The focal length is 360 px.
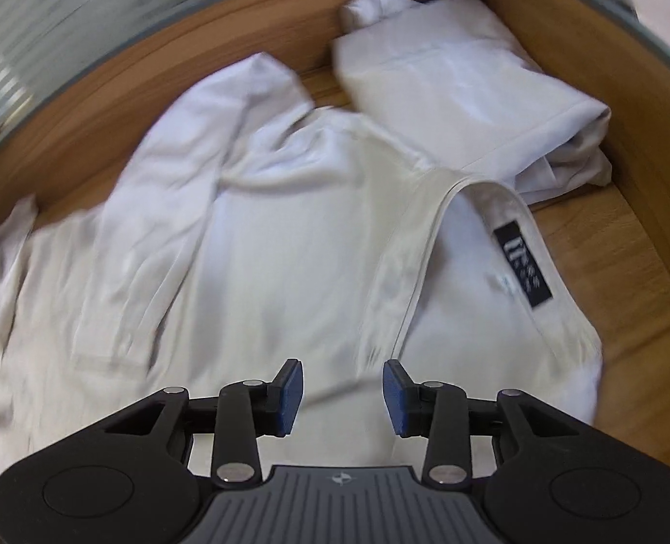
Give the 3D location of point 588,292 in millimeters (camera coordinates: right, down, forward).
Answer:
(168, 12, 199)

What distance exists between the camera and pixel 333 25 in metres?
0.32

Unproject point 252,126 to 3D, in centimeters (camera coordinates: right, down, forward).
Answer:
(-7.8, -13.6, 31.7)

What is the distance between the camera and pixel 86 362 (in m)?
0.25

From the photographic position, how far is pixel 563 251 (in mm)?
216

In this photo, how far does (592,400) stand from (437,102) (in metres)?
0.22

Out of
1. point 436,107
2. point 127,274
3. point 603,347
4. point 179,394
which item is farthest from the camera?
point 127,274

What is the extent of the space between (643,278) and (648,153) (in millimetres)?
91

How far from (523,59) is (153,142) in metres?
0.36

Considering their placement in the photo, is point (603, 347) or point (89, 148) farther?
point (89, 148)

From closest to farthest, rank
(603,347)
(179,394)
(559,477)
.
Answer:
(559,477) < (179,394) < (603,347)

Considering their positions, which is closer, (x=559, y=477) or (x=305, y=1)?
(x=559, y=477)

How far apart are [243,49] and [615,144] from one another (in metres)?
0.36

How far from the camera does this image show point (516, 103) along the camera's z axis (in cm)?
21.1

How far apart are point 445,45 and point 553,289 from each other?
232 millimetres

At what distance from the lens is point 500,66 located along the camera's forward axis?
234 millimetres

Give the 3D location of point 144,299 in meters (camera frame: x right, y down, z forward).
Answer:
(-0.152, 0.020, 0.261)

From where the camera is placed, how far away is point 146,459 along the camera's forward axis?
5.4 cm

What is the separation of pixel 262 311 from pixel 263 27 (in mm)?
289

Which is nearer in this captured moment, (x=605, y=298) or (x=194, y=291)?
(x=605, y=298)

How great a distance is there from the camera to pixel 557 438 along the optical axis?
2.28 inches

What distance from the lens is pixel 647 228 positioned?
7.83 inches

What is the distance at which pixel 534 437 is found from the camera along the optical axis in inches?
2.36
